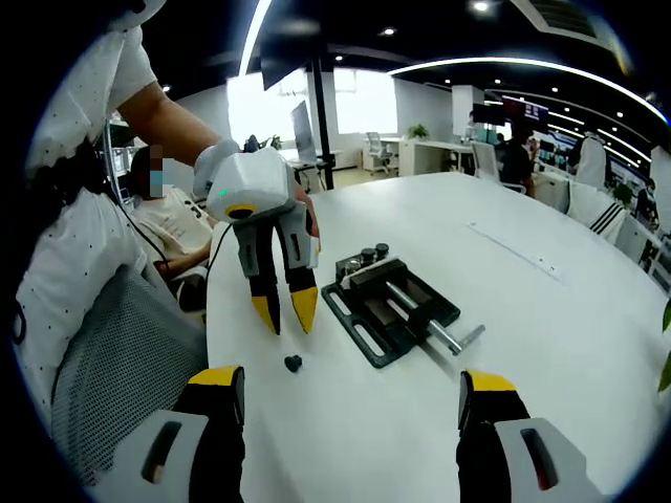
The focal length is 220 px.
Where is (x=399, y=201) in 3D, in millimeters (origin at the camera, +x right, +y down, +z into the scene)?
(168, -195, 649)

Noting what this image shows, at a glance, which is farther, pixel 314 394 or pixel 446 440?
pixel 314 394

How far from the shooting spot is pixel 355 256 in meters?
0.329

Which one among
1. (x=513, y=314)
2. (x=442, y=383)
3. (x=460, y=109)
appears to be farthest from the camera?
(x=460, y=109)

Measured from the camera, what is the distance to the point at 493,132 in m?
2.414

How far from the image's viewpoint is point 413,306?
0.242 meters

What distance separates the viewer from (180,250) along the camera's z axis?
78.6 cm

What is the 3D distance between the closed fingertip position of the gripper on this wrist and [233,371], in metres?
0.069

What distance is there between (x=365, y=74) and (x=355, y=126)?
129.3cm

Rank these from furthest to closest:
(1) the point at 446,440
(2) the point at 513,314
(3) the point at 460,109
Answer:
1. (3) the point at 460,109
2. (2) the point at 513,314
3. (1) the point at 446,440

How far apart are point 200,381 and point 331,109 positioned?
4792 mm

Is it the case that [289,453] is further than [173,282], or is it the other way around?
[173,282]

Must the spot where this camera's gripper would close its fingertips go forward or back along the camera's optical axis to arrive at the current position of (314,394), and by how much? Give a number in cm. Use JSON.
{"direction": "forward", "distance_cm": 7.6}

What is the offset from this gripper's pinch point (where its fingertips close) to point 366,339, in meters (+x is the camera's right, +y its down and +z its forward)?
(0.022, 0.027, 0.132)

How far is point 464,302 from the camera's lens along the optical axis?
0.947ft

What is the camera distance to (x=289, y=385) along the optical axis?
0.211 metres

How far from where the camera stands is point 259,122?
3.359 metres

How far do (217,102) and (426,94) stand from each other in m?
4.663

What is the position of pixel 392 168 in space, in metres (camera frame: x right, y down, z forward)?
(0.909, -1.857, 3.907)

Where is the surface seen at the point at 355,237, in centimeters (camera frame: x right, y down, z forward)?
(2.3, -6.0, 47.3)

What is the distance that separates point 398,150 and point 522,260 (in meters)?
3.668

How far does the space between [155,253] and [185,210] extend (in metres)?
0.276

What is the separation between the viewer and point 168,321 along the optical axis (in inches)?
9.04

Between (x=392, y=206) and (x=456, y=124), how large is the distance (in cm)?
519.8

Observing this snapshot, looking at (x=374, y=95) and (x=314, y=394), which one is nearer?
(x=314, y=394)

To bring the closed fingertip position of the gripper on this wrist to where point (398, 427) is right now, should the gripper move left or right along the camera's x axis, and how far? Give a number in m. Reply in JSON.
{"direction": "right", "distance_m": 0.046}

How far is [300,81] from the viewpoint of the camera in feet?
10.469
